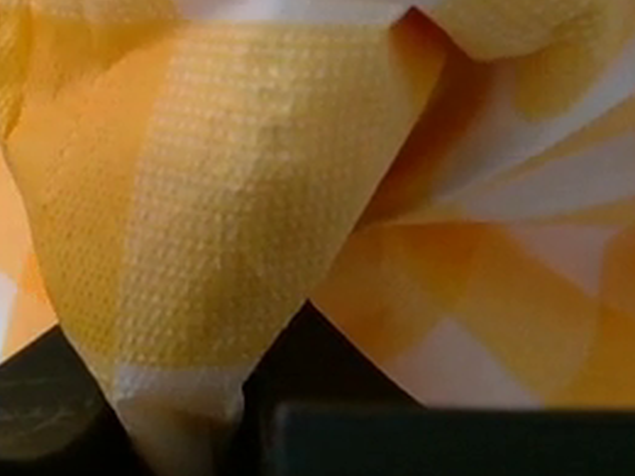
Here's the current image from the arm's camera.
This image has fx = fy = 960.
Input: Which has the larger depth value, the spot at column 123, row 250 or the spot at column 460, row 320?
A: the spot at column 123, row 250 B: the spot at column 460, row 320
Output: B
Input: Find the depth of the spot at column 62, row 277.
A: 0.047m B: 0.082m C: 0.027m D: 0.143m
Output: B
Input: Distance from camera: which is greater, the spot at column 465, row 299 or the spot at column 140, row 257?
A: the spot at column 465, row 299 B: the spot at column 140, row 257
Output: A
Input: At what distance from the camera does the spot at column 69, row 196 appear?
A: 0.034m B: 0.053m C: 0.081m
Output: C
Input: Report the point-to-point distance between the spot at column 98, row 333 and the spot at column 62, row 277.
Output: 0.006m
